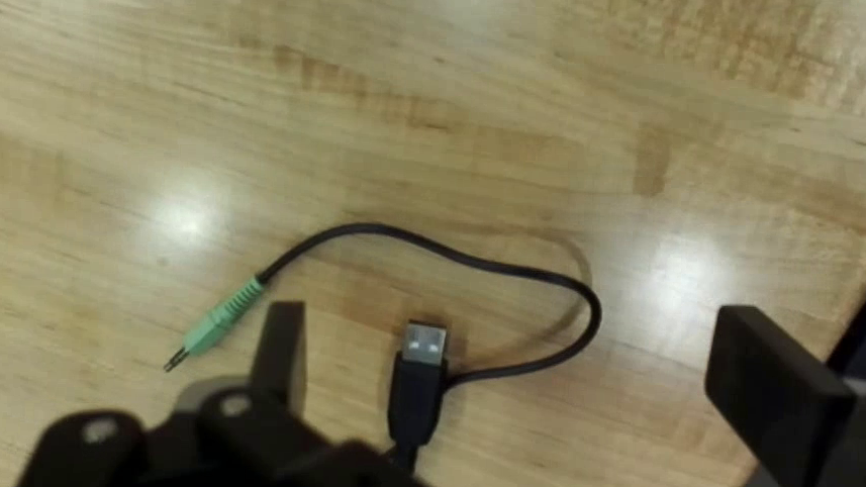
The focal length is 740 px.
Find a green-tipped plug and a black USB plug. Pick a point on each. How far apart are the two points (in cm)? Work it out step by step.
Green-tipped plug: pixel (223, 316), depth ≈ 24.0 cm
Black USB plug: pixel (420, 359), depth ≈ 22.6 cm
Difference across the image ≈ 6.4 cm
Depth difference = 24.0 - 22.6 = 1.4 cm
Straight-line distance = sqrt(difference across the image^2 + depth difference^2) = sqrt(6.4^2 + 1.4^2) = 6.6 cm
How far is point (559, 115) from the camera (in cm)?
19.9
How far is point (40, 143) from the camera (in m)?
0.239
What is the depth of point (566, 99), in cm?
19.7
